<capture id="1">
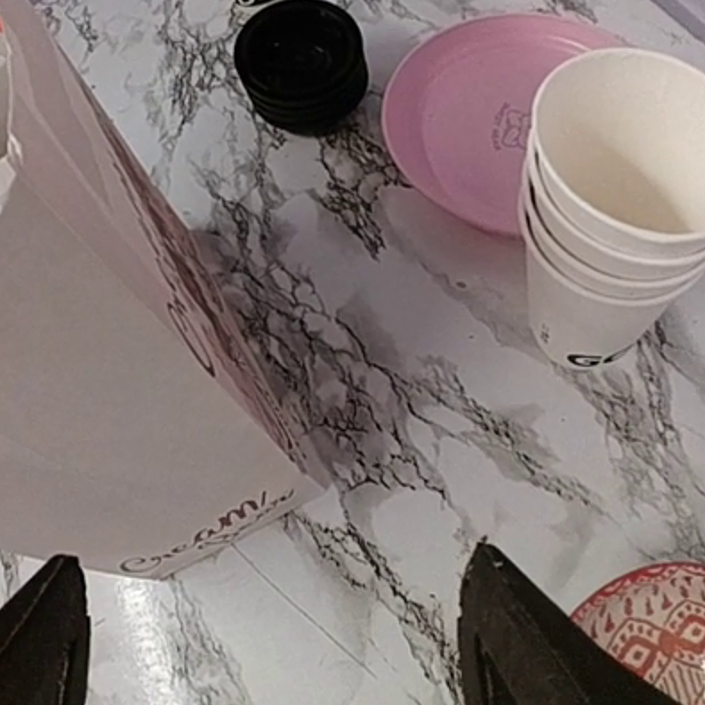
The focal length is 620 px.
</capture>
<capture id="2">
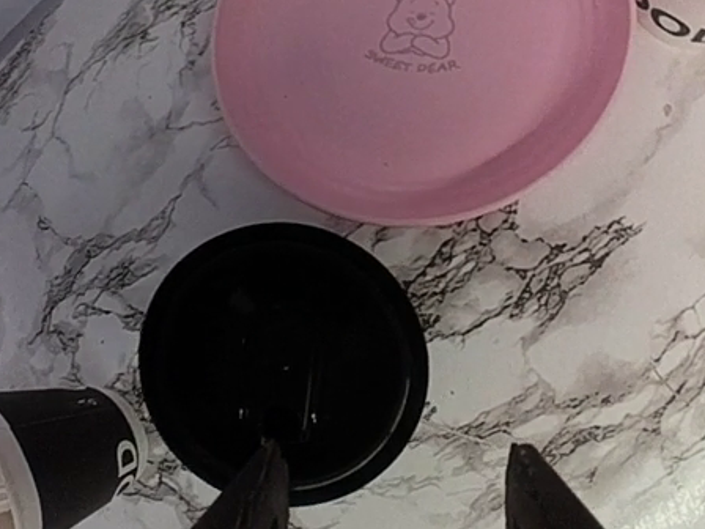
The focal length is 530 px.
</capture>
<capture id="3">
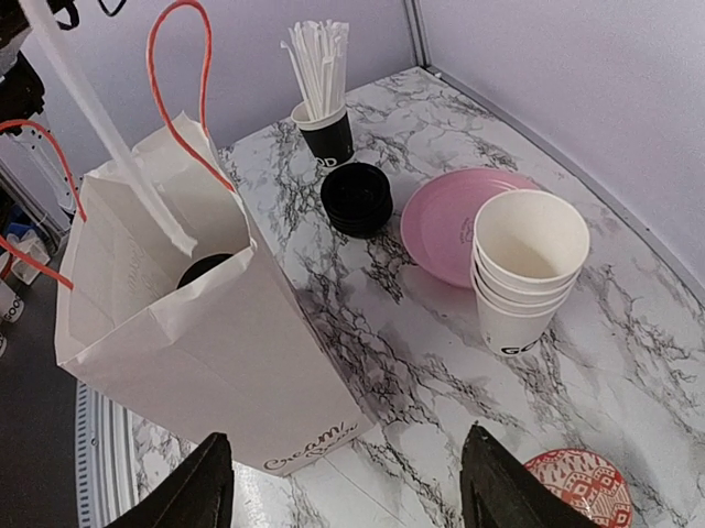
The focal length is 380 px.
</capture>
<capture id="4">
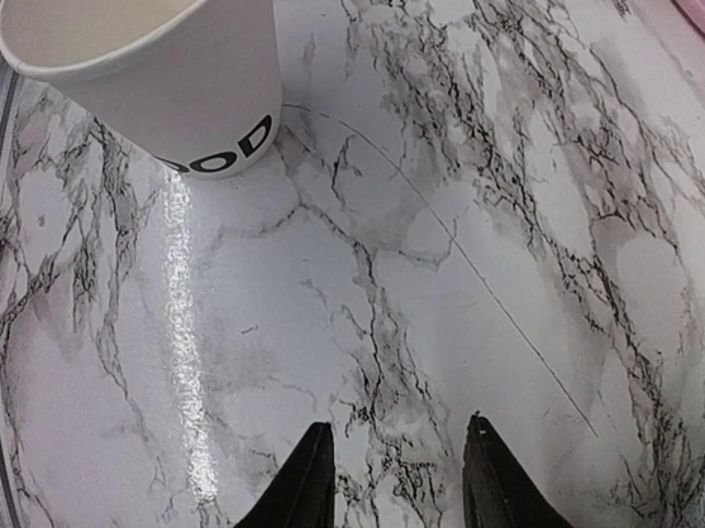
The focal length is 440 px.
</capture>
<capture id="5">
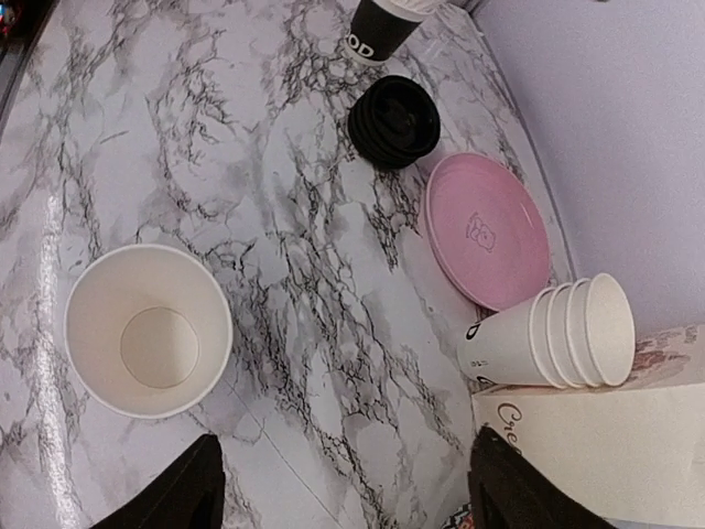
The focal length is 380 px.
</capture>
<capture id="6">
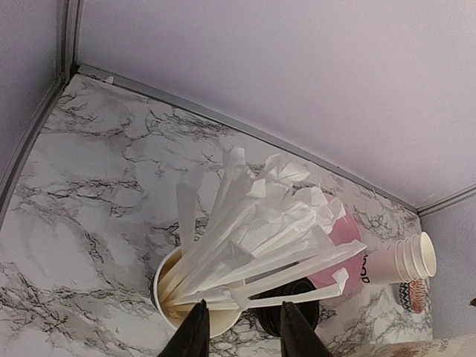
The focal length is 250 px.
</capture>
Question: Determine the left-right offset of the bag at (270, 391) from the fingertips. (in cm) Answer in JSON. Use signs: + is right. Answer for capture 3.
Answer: {"right_cm": -4.6}

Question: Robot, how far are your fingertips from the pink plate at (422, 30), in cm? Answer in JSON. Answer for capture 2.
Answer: {"answer_cm": 20.2}

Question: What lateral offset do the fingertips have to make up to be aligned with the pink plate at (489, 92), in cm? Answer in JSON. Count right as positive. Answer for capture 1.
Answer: {"right_cm": 15.8}

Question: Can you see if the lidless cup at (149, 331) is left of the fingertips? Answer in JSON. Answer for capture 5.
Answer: {"answer": true}

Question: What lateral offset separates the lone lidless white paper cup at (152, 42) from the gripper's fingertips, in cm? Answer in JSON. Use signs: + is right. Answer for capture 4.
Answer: {"right_cm": -5.4}

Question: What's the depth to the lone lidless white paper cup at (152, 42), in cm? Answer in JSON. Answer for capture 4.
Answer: {"answer_cm": 8.0}

